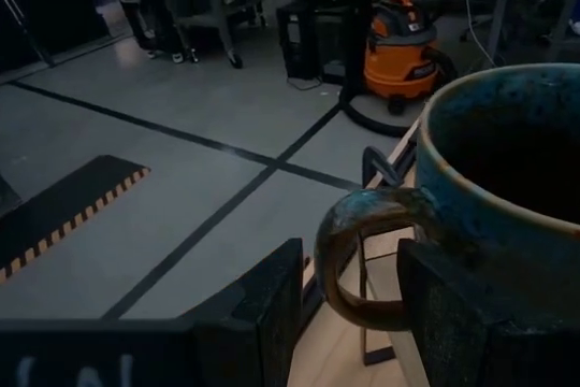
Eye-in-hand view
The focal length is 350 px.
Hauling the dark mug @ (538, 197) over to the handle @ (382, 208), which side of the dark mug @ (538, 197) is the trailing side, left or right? Right
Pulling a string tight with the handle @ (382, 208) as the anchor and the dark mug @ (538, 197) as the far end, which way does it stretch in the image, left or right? Right
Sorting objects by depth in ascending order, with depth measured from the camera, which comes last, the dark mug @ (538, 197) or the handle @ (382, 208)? The dark mug
